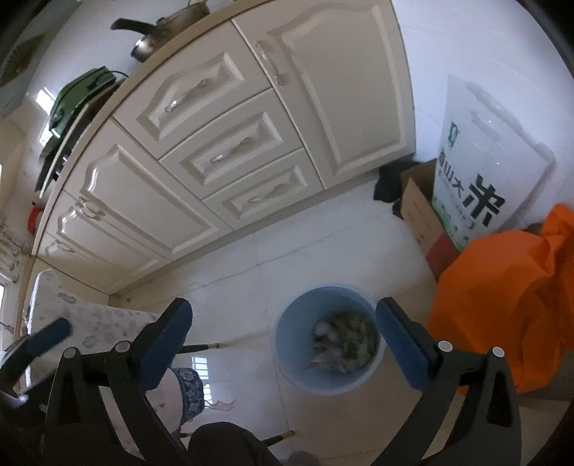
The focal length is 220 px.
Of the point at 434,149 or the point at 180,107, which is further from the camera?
the point at 434,149

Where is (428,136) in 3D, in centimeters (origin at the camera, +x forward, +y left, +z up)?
(57.2, -49.7, 33.2)

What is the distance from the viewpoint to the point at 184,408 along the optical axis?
0.693 feet

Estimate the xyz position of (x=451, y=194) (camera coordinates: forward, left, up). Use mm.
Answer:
(389, -385, 92)

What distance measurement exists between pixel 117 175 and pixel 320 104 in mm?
678

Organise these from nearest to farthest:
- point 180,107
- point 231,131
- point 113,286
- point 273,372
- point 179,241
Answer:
point 180,107 → point 231,131 → point 273,372 → point 179,241 → point 113,286

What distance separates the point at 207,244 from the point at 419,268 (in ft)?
2.980

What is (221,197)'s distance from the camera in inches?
30.03

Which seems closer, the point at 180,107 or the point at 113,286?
the point at 180,107

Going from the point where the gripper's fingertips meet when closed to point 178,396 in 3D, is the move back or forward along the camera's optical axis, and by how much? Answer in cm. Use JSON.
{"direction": "forward", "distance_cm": 8.3}

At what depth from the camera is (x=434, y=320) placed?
12.55 inches

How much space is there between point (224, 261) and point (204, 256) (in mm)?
145

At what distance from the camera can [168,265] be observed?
43.27 inches

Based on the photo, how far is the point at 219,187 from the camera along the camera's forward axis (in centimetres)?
72.5

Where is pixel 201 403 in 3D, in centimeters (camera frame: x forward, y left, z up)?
(24.4, 12.0, -25.3)

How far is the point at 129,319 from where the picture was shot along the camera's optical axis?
0.318 m

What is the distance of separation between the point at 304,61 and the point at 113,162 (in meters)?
0.633

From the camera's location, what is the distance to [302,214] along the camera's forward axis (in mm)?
934

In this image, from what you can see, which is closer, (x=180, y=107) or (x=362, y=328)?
(x=180, y=107)

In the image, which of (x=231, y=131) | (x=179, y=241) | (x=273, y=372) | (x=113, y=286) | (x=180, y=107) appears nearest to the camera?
(x=180, y=107)

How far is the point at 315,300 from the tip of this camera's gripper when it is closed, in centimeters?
45.2

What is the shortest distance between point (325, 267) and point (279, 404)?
0.530 meters

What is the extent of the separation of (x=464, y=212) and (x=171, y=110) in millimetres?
746

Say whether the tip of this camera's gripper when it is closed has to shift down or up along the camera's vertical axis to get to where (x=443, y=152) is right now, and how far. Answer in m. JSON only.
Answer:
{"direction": "up", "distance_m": 0.222}

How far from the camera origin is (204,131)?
54.5 centimetres

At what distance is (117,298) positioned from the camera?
1.253 m

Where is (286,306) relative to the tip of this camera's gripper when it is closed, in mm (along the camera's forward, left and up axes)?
(370, -11, -132)
